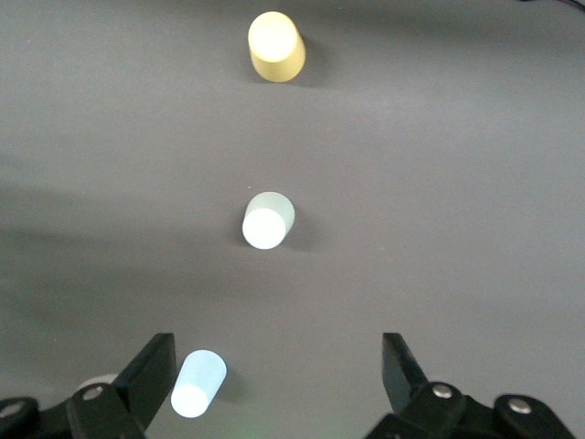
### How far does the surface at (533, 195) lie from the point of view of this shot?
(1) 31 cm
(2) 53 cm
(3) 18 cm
2

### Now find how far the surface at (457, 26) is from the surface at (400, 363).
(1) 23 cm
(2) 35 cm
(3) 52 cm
3

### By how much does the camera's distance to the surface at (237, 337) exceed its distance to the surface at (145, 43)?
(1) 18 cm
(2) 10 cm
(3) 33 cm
2

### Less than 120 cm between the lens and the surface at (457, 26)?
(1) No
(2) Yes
2

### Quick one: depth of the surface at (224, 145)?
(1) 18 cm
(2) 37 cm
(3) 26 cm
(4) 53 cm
4

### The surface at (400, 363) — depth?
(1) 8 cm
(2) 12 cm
2

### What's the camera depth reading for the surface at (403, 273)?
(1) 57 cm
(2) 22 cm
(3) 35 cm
1

